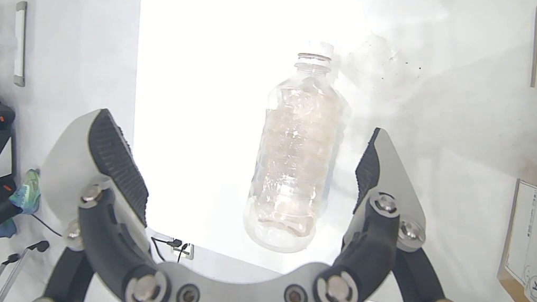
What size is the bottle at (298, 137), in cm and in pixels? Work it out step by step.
Real size ≈ 18.1 cm
Edge pixels: (275, 250), (318, 43)
Size in pixels = sqrt((318 - 275)^2 + (250 - 43)^2) = 211 px
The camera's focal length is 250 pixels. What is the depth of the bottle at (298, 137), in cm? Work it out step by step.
Distance from the camera = focal length * real size / size in pixels = 250 * 18.1 / 211 = 21.4 cm
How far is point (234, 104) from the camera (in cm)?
28.6
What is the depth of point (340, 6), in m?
0.241
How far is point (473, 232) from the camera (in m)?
0.210
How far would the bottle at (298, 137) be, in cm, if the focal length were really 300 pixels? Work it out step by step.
Distance from the camera = focal length * real size / size in pixels = 300 * 18.1 / 211 = 25.7 cm
